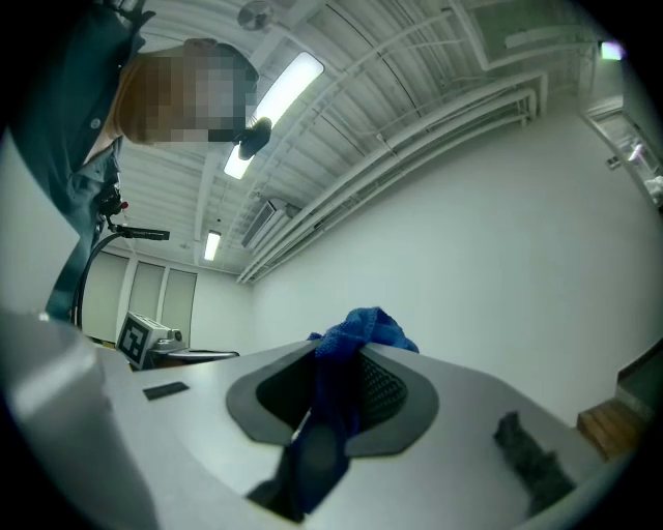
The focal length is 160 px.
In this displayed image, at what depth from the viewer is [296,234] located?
226.8 cm

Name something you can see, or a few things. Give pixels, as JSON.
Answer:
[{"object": "cloth", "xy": [357, 325]}]

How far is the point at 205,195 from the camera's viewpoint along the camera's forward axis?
1.543 metres

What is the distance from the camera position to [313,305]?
7.167 ft

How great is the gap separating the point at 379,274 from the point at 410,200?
0.821 m

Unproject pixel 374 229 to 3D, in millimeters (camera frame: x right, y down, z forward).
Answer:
(443, -413, 1674)

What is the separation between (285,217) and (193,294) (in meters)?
3.665

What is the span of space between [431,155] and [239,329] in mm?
5159

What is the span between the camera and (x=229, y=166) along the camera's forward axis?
44.37 inches

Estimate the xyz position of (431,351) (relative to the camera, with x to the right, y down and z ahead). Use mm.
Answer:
(759, 667, 1018)

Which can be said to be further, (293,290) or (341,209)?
(293,290)

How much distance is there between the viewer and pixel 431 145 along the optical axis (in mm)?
1117

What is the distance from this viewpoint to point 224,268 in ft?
12.793

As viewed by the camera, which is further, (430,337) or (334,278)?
(334,278)

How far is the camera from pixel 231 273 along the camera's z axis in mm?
4160

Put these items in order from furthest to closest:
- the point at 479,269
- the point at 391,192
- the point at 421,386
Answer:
the point at 391,192
the point at 479,269
the point at 421,386

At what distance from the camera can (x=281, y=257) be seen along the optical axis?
3.156 meters

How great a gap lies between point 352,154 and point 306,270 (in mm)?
1772
